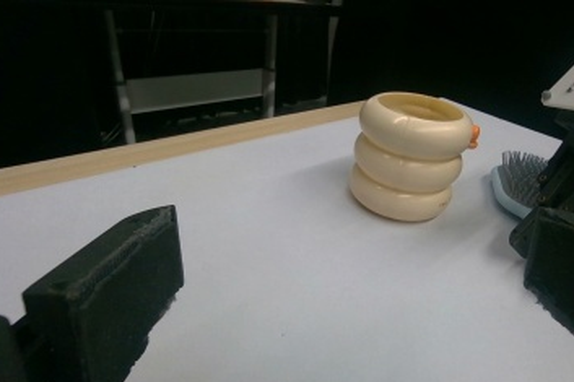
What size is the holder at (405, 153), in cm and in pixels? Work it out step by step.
Physical size ≈ 12.7 cm
Edges: (403, 220), (424, 95)
Apparent size = √((424 − 403)² + (220 − 95)²) = 127 px
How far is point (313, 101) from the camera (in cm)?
257.8
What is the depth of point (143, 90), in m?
1.51
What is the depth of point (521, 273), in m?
0.29
